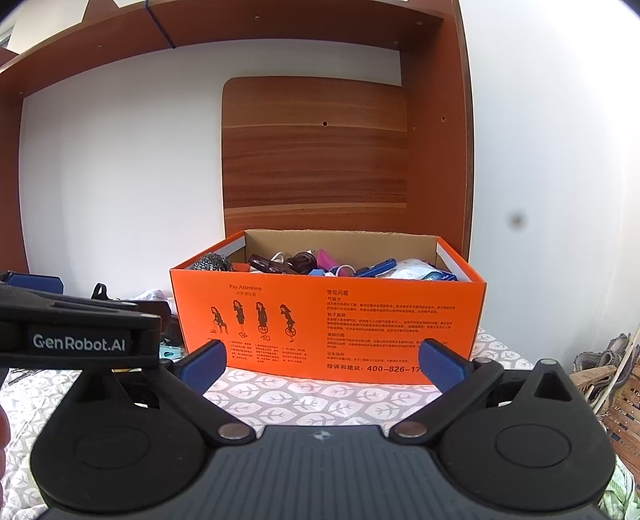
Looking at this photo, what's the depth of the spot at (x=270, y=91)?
42.8 centimetres.

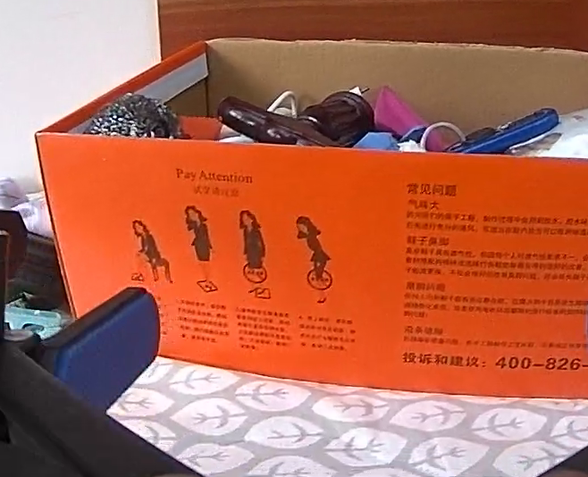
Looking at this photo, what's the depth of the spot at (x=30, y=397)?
7.6 centimetres.

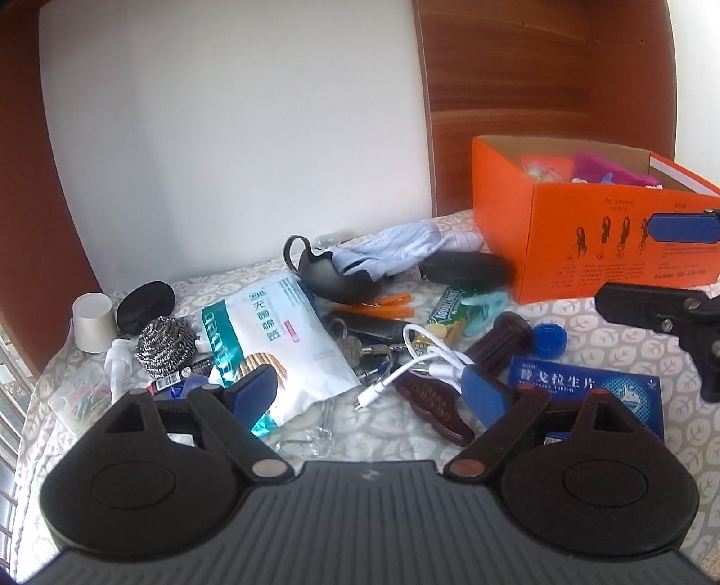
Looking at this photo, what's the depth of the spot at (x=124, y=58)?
23.9 centimetres.

